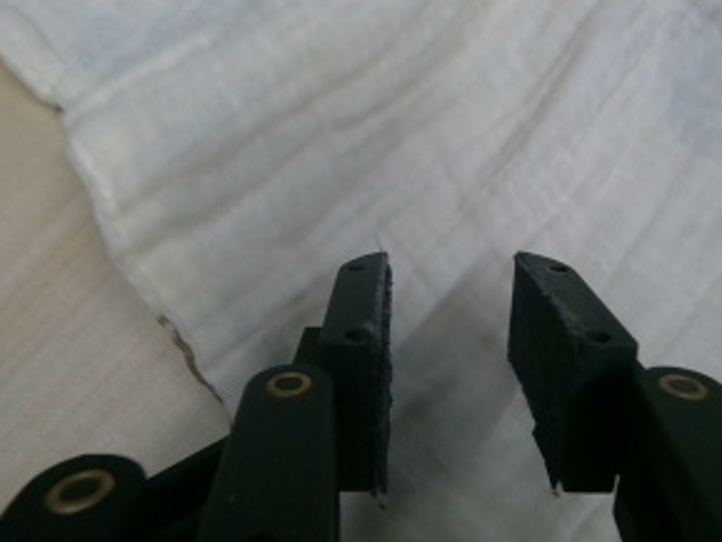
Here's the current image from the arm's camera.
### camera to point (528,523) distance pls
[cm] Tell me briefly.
In camera coordinates, point (528,523) has a depth of 10.6 cm.

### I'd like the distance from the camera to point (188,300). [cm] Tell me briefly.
The distance from the camera to point (188,300) is 12.1 cm.

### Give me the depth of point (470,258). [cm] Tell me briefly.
Looking through the camera, point (470,258) is about 12.2 cm away.

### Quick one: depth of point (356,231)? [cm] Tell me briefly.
Point (356,231) has a depth from the camera of 12.5 cm.

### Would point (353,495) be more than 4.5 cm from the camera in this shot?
yep

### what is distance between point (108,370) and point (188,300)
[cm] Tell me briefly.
Measured in 3D, the distance from point (108,370) to point (188,300) is 2.1 cm.

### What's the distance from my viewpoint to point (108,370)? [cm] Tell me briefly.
The distance from the camera to point (108,370) is 11.7 cm.

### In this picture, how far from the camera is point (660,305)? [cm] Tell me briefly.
In this image, the depth of point (660,305) is roughly 11.8 cm.

